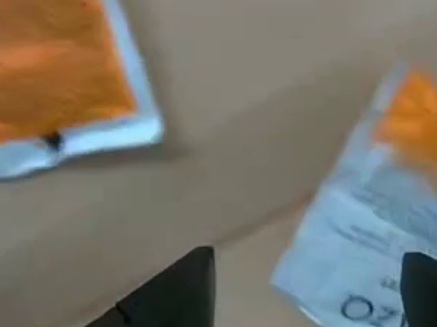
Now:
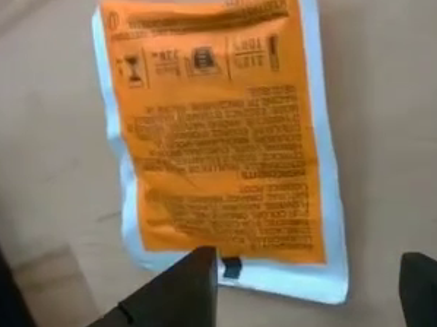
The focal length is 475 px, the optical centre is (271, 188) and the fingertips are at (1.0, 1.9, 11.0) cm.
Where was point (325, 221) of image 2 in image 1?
[126, 68]
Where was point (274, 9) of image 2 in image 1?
out of view
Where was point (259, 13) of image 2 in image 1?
out of view
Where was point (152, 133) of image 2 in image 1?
out of view
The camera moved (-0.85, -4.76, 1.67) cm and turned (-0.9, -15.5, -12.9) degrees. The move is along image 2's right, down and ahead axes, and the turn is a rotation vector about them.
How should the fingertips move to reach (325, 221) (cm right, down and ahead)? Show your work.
Same point in image 1: (126, 68)
Lens distortion: small
Corrected for the turn = (126, 68) rotated by (0.9, 15.5, 12.9) degrees = (287, 50)
Parallax in y = 50 − 221 = -171 px
Pixels from centre = 50 − 188 = -138 px
Depth = (focal length × move down − pixels from centre × move ahead) / parallax = (475 × (-4.76) − (-138) × 1.67) / (-171) = (-2261 − (-230.46)) / (-171) = -2030.54 / (-171) = 11.9 cm
Right of the camera = (x − centre x) × depth / focal length = (325 − 271) × 11.9 / 475 = 1.4 cm
Down from the camera = (y − centre y) × depth / focal length = (221 − 188) × 11.9 / 475 = 0.8 cm
Offset = (right, down, depth) − fingertips = (1.4, 0.8, 11.9) − (1.0, 1.9, 11.0) = (0.4, -1.1, 0.9) cm
Would the fingertips close on that exact spot? maybe
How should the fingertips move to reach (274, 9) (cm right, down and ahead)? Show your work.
Same point in image 1: out of view, so can't triangulate
Estimated depth ≈ 10.5 cm
Right of the camera = (x − centre x) × depth / focal length = (274 − 271) × 10.5 / 475 = 0.1 cm
Down from the camera = (y − centre y) × depth / focal length = (9 − 188) × 10.5 / 475 = -4.0 cm
Offset = (right, down, depth) − fingertips = (0.1, -4.0, 10.5) − (1.0, 1.9, 11.0) = (-0.9, -5.9, -0.5) cm
Would the fingertips close on that exact spot? no
